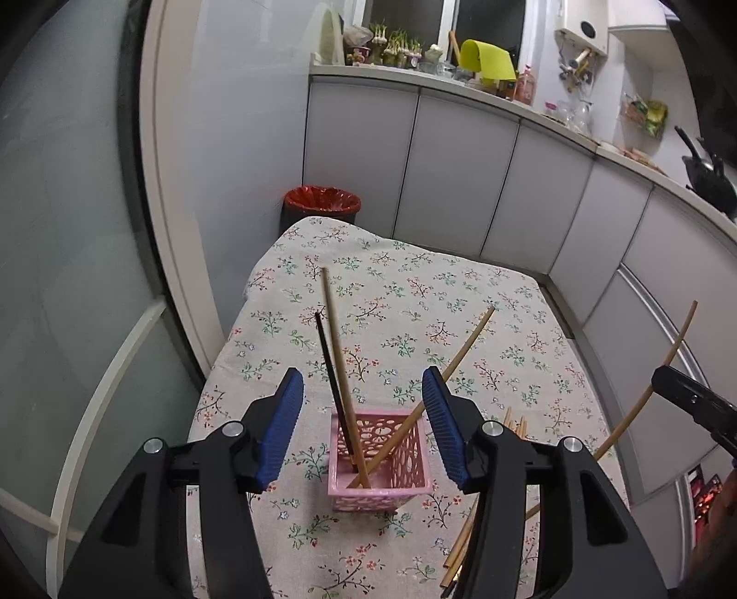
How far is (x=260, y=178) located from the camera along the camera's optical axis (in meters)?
0.68

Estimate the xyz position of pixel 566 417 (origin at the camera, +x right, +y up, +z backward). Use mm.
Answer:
(316, -176, -333)

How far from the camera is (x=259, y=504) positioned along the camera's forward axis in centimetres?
21.9

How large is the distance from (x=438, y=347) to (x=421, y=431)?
8.90 inches

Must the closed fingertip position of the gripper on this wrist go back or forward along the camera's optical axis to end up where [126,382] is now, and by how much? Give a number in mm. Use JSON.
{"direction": "forward", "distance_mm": 55}

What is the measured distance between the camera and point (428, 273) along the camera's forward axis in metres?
0.57

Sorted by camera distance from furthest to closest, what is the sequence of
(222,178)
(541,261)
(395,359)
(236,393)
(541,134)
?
1. (541,261)
2. (541,134)
3. (222,178)
4. (395,359)
5. (236,393)

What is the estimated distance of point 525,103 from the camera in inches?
43.74

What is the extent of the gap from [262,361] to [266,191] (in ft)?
1.86

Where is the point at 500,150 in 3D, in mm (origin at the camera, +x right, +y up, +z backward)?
(521, 587, -876)

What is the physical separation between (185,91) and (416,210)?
1007 mm

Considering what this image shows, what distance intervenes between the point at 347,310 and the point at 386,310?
0.07m

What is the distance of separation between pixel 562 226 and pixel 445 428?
1.33 meters

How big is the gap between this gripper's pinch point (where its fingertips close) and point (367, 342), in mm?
285

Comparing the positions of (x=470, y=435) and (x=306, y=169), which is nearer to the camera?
(x=470, y=435)

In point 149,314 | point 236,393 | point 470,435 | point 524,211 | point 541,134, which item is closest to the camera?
point 470,435

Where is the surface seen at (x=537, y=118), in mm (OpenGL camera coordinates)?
(656, 703, -746)

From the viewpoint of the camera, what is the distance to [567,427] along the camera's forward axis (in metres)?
0.32

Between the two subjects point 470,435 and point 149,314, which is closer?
point 470,435

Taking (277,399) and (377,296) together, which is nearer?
(277,399)

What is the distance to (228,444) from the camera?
6.6cm

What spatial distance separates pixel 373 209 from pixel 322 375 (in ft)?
2.90

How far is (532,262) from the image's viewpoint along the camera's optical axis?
1162mm

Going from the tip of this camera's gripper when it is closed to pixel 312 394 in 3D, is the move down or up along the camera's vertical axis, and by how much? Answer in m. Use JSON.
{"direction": "down", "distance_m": 0.077}

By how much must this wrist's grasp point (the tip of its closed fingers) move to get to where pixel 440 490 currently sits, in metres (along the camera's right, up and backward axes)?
(0.085, -0.169, -0.126)

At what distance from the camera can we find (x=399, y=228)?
3.748 feet

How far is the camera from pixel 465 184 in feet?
3.24
